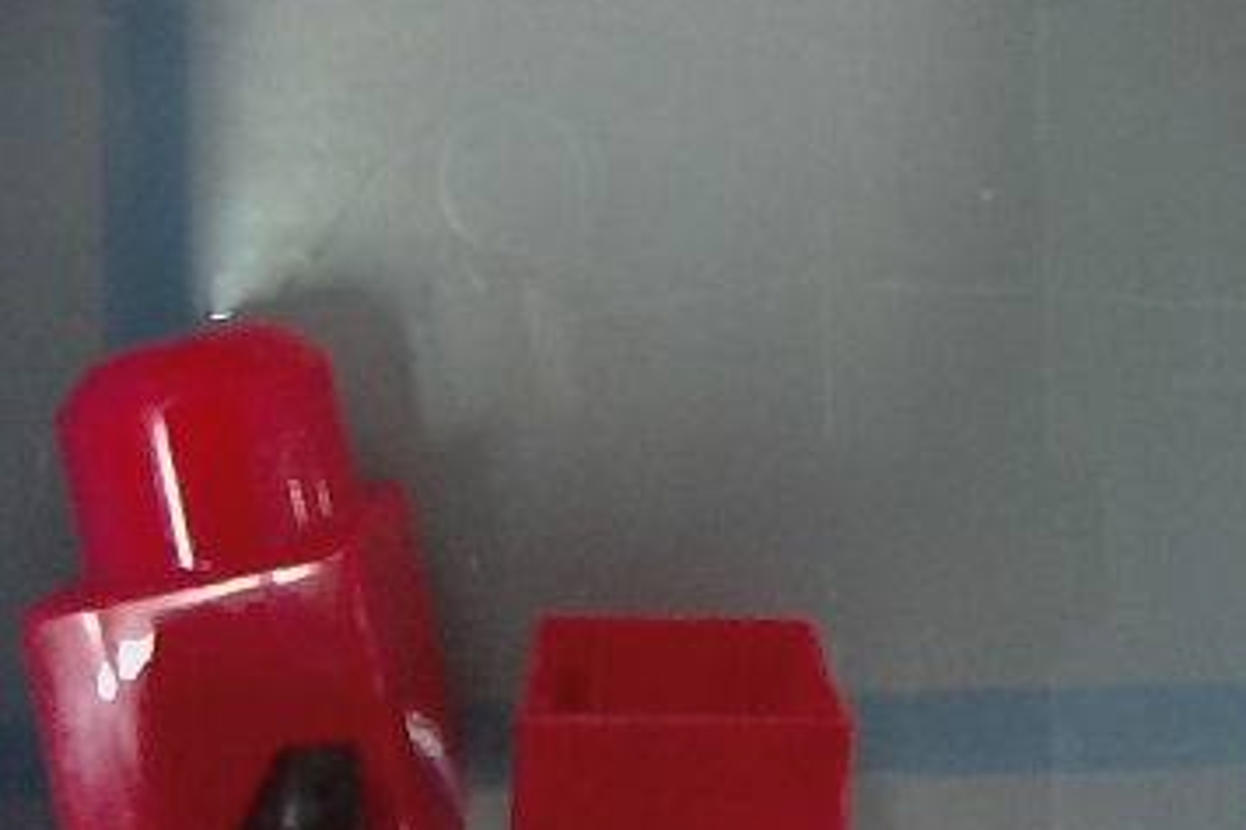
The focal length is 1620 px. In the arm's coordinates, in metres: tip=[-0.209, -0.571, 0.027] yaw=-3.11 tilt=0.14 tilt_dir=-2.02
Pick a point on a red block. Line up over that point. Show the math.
Red block: at (687, 744)
Going straight down, the gripper lands at: (803, 788)
Error right in the image ≈ -0.012 m
Error up in the image ≈ 0.009 m
Image right, in the arm's axes = (cos(yaw), sin(yaw)) = (cos(-3.11), sin(-3.11)) = (-1.000, -0.032)
Image up, in the arm's axes = (-sin(yaw), cos(yaw)) = (0.032, -1.000)
Move = error right × image right + error up × image up = -0.012 × (-1.000, -0.032) + 0.009 × (0.032, -1.000) = (0.012, -0.009) m
New position = tip + move = (-0.209, -0.571) + (0.012, -0.009) = (-0.197, -0.580) m
Length of the move = √(0.012² + (-0.009)²) = 0.015 m
Lined up already (within 0.02 m)? 0.015 < 0.02, so yes
